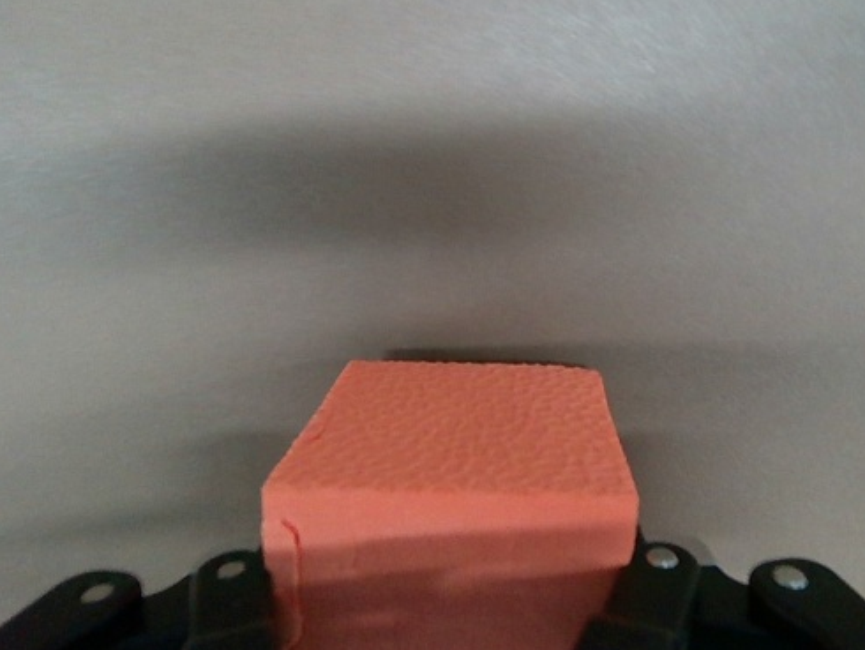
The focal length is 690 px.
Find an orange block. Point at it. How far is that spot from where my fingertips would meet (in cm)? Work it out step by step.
Where the fingertips would meet: pixel (466, 498), depth ~ 16.4 cm
Orange block: pixel (449, 511), depth ~ 10.3 cm
Forward = object depth - fingertip depth = 10.3 - 16.4 = -6.1 cm
Right of the fingertips ~ 0.1 cm
Down from the fingertips ~ -2.0 cm
Total distance = sqrt(forward**2 + right**2 + down**2) = sqrt((-6.1)**2 + 0.1**2 + (-2.0)**2) = 6.4 cm
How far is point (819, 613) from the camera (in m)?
0.098
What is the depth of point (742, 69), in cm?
14.6
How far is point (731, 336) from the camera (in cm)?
15.9
